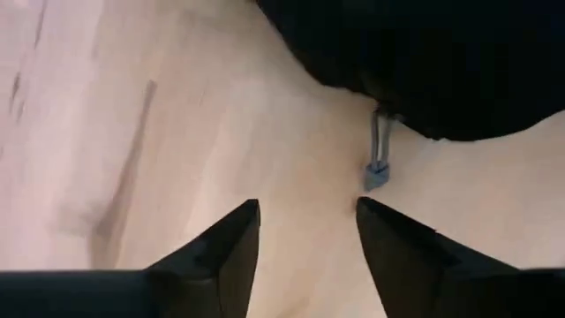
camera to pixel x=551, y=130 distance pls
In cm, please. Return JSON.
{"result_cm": 16.4}
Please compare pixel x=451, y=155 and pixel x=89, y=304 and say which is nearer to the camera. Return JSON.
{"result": "pixel x=89, y=304"}
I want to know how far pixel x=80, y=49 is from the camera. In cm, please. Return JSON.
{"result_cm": 16.6}
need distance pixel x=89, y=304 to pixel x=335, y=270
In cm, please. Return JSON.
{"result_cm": 16.0}
